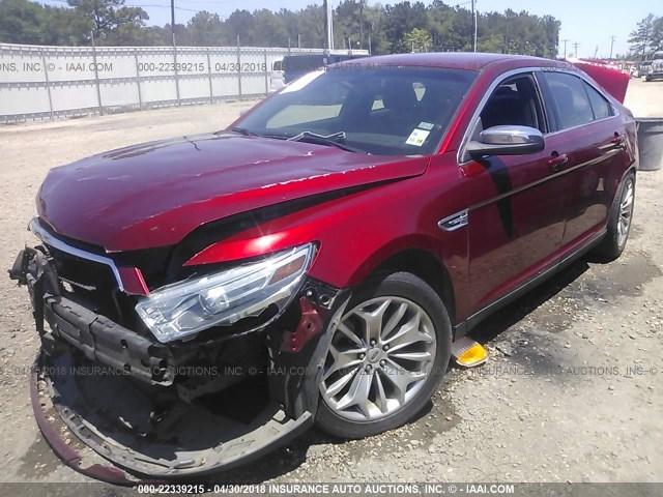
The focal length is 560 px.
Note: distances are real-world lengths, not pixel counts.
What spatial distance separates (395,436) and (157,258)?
4.78ft

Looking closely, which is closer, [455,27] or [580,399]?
[580,399]

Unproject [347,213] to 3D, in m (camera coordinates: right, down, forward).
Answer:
(0.07, -0.15, 2.38)

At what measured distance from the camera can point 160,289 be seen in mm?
2088

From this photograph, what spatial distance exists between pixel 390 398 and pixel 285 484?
0.64 m

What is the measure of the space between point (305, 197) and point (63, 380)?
164 cm

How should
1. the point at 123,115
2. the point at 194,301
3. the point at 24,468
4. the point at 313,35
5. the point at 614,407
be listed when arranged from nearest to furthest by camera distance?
the point at 194,301 → the point at 24,468 → the point at 614,407 → the point at 123,115 → the point at 313,35

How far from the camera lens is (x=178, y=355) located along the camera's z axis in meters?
2.02

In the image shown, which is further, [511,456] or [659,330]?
[659,330]

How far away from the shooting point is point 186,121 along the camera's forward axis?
59.5 feet

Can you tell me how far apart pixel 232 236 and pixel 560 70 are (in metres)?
3.22

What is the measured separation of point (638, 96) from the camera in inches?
1007

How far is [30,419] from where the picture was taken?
2.88 m

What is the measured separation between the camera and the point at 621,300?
430cm

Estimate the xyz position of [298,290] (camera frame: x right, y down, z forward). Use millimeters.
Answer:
(-126, 162, 2148)

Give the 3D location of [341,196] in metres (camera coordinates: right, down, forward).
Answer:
(0.04, -0.23, 2.45)

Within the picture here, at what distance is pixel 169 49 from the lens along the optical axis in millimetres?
27188

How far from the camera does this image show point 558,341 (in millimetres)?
3682

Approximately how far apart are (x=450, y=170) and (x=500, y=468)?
1.45 metres

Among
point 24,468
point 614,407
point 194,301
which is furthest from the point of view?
point 614,407

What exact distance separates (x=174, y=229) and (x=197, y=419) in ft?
2.82

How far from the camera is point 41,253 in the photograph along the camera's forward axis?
256 cm

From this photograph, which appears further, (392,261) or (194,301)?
(392,261)
